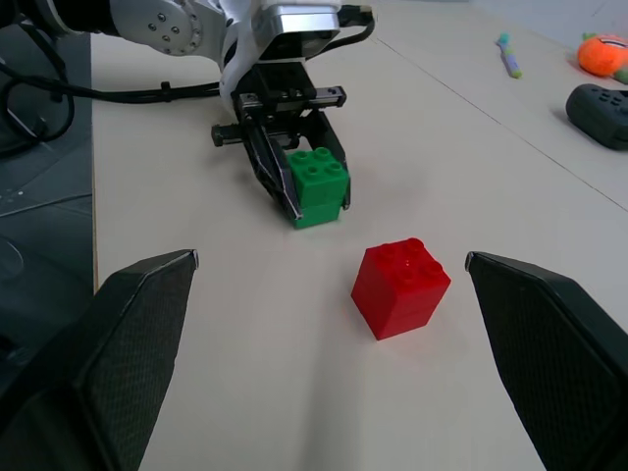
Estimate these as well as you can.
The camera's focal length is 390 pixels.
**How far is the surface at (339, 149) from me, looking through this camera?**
10.5 inches

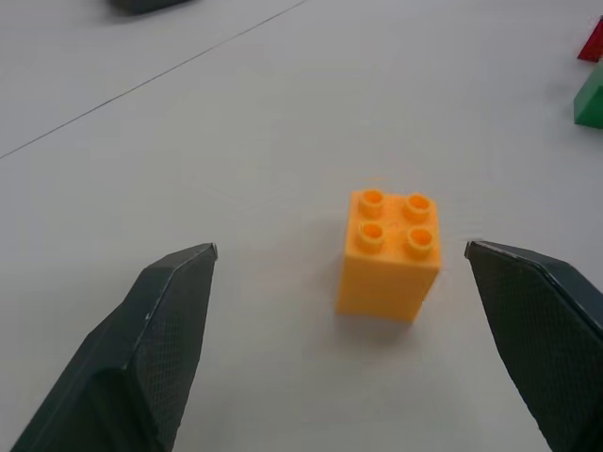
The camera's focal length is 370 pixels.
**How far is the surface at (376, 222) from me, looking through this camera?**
4.8 inches

